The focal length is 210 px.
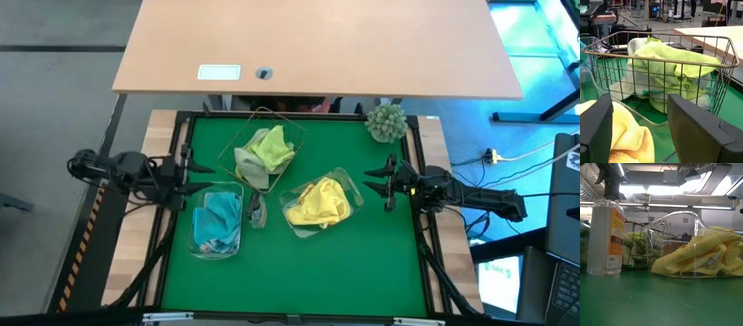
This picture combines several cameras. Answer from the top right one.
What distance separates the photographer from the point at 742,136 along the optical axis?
6.9 cm

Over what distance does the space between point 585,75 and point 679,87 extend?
24.7 centimetres

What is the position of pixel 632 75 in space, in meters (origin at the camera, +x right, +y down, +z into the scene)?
(-0.057, -0.012, 0.395)

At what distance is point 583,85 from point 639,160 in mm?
334

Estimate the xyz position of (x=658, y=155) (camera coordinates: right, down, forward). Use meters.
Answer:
(-0.006, 0.112, 0.324)

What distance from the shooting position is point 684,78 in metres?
0.378

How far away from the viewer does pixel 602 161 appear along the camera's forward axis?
2.91 inches

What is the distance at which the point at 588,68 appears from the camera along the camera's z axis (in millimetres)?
499

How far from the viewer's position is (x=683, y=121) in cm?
8.8

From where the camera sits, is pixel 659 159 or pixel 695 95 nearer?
pixel 659 159

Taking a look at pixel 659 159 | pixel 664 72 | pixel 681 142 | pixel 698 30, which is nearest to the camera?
pixel 681 142

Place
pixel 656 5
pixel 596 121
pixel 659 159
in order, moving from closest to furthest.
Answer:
pixel 596 121 → pixel 659 159 → pixel 656 5

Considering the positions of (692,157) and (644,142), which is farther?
(644,142)

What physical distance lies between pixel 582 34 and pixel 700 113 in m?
0.676

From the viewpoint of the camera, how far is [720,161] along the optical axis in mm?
65

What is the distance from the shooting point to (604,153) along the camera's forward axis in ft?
0.254

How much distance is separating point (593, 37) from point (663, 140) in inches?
17.48

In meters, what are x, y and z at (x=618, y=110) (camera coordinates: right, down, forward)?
(-0.048, 0.033, 0.232)

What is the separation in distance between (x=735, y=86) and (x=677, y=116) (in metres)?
0.504

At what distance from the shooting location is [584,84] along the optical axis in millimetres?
504

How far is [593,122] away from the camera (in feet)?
0.229

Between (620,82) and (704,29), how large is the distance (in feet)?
2.985

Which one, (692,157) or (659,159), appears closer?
(692,157)
